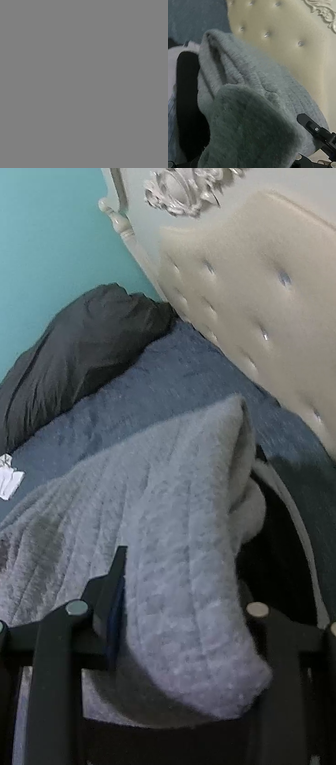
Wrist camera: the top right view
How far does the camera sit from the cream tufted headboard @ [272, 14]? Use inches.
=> 18.1 inches
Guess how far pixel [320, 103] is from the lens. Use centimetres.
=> 38.3 centimetres
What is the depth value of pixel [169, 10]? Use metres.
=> 0.353 metres
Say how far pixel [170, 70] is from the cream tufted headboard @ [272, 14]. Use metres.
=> 0.415 metres
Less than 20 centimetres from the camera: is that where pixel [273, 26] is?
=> no
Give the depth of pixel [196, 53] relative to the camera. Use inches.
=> 10.1 inches
